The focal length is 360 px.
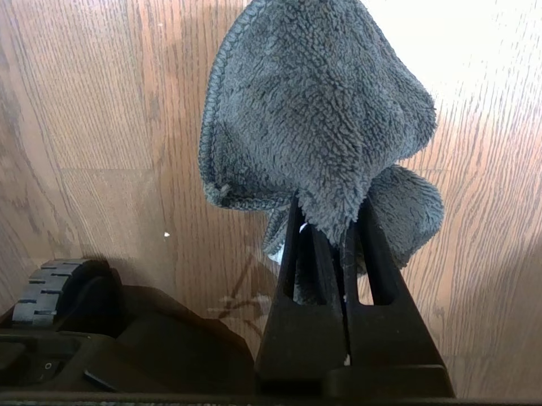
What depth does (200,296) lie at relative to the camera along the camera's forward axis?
1.849 feet

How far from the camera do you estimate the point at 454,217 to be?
1.530ft

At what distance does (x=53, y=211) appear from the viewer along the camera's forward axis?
20.87 inches

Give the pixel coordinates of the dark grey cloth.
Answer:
(310, 113)

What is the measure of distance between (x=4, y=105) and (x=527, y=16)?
0.612 m

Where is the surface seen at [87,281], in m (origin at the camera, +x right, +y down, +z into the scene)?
(-0.242, 0.103, 0.499)

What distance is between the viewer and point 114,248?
546 mm

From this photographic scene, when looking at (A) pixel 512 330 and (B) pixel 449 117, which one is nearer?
(B) pixel 449 117

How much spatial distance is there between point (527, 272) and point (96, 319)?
23.53 inches

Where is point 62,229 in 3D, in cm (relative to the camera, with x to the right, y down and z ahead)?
(-29.7, 3.7, 54.2)

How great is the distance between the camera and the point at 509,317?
513 mm

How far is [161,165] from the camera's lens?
48.2 cm

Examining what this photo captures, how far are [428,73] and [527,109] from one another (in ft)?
0.412

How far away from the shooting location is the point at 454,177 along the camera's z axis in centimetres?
44.3

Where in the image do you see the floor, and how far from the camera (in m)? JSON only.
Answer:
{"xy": [502, 170], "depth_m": 0.431}

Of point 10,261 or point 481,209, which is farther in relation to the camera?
point 10,261

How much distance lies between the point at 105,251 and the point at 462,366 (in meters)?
0.579

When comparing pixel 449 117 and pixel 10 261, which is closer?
pixel 449 117

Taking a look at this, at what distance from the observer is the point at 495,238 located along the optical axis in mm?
469
